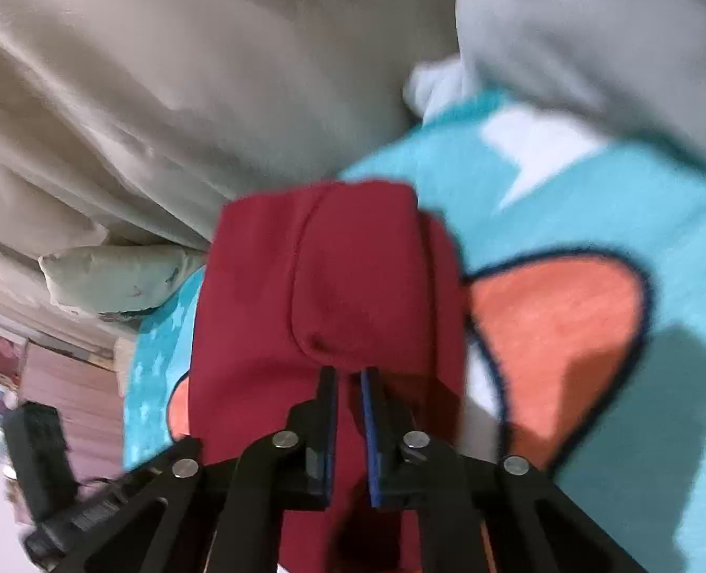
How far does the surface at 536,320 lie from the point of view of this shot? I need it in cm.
roughly 14.0 cm
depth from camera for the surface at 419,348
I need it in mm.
roughly 149 mm
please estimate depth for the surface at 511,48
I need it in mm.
roughly 136 mm
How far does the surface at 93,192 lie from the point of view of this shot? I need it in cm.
roughly 32.1 cm
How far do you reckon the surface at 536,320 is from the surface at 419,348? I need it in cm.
roughly 6.0 cm
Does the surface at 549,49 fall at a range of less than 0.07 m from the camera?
no
